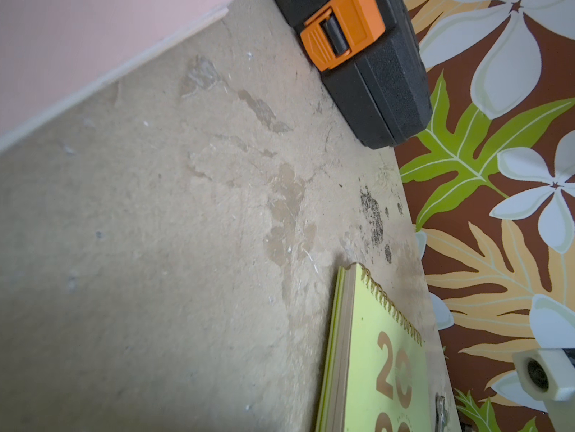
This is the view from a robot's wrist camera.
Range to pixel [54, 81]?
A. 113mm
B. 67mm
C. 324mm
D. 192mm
B. 67mm

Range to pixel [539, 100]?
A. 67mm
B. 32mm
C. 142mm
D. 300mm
D. 300mm

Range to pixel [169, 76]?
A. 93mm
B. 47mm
A. 93mm

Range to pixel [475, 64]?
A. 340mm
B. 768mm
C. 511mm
A. 340mm

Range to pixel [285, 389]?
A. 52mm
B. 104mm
B. 104mm

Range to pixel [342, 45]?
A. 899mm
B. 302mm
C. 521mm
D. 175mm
D. 175mm

